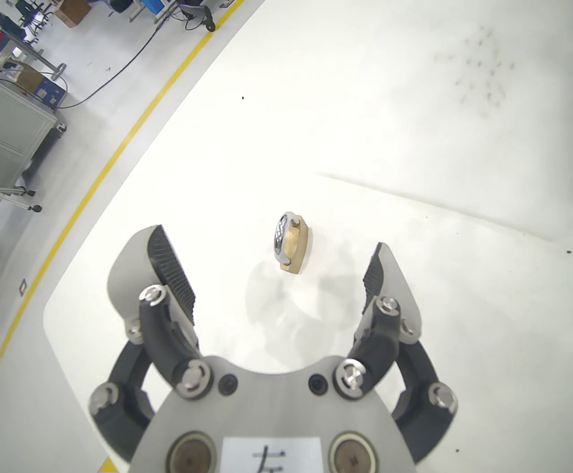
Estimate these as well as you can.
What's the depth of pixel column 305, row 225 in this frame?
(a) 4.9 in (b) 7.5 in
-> b
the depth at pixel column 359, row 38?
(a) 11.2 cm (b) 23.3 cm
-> b
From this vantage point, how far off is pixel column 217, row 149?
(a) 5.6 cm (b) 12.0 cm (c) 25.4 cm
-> c
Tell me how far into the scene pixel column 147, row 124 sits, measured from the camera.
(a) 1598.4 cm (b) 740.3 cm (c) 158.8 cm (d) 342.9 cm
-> c
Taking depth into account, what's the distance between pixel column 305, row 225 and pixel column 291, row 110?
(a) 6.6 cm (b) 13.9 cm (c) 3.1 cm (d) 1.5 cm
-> b
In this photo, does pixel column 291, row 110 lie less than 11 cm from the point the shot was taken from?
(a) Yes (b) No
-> b
